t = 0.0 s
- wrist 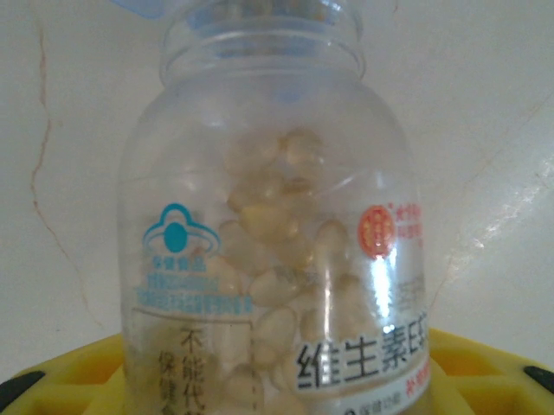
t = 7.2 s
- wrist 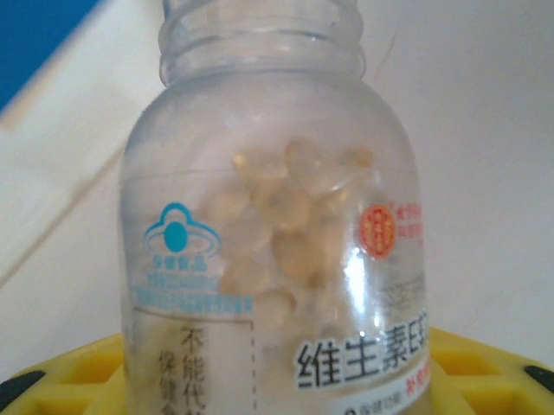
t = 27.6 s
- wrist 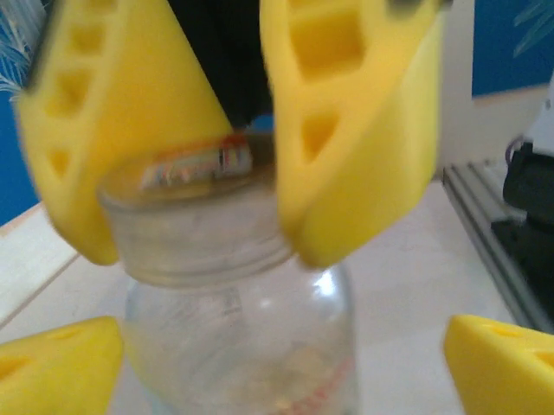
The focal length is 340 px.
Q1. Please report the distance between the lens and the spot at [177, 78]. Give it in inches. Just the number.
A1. 2.9

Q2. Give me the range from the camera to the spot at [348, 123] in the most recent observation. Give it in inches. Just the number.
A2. 1.7

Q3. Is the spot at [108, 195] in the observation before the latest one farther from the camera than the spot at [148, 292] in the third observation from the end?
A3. Yes.

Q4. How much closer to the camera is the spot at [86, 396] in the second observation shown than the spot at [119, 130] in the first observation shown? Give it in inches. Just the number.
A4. 2.7

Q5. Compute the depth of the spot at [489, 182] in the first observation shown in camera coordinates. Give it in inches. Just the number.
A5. 4.3

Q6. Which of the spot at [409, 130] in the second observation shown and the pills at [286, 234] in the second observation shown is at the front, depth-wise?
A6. pills at [286, 234] in the second observation shown

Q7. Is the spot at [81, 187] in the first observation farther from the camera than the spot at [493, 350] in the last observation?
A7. Yes.

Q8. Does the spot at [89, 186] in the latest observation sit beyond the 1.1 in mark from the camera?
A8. Yes.

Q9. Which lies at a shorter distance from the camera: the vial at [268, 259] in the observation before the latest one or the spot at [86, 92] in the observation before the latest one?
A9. vial at [268, 259] in the observation before the latest one

